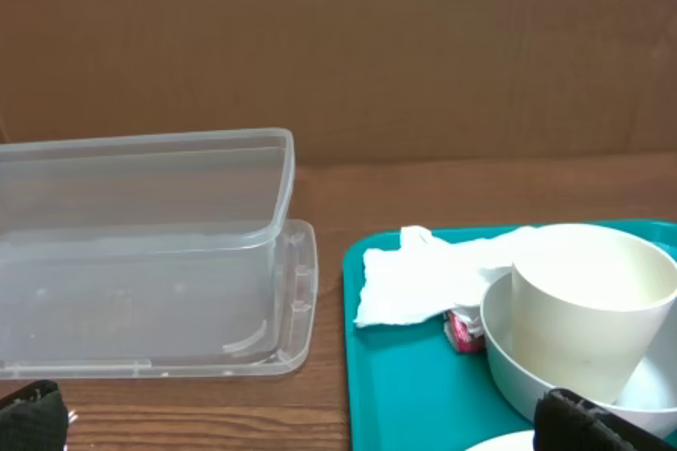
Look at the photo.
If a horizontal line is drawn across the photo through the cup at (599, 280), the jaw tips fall below it.
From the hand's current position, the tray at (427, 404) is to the right.
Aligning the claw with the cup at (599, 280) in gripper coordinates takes 160 mm to the right and 66 mm down.
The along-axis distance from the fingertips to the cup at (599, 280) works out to 156 mm.
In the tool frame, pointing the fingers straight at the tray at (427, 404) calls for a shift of 73 mm to the right and 146 mm down.
